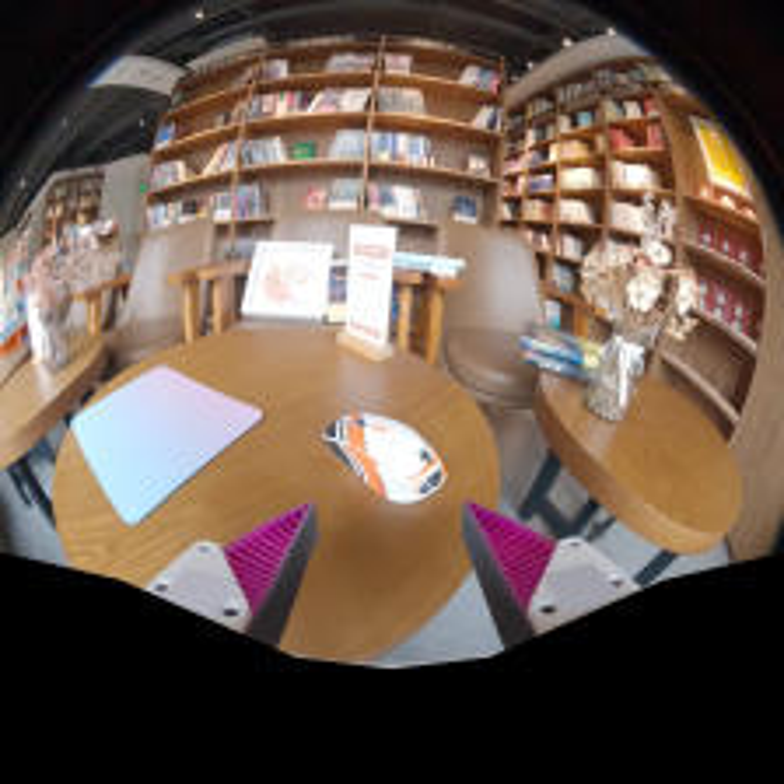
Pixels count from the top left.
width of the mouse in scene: 63 mm
